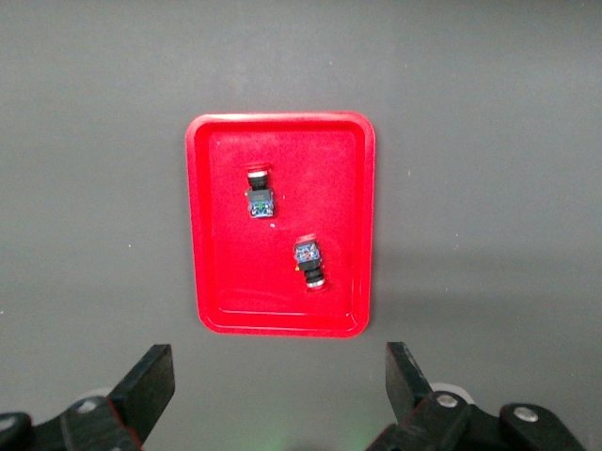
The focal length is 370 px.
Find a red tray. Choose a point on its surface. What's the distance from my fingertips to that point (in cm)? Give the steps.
Where the fingertips would meet: pixel (281, 367), depth ≈ 16.4 cm
Red tray: pixel (318, 154), depth ≈ 52.8 cm
Forward = object depth - fingertip depth = 52.8 - 16.4 = 36.4 cm
Right of the fingertips ≈ 3.1 cm
Down from the fingertips ≈ -17.1 cm
Straight-line distance = √(forward² + right² + down²) = √(36.4² + 3.1² + (-17.1)²) = 40.3 cm
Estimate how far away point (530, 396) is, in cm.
57.8
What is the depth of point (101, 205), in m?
0.575
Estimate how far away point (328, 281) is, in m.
0.567
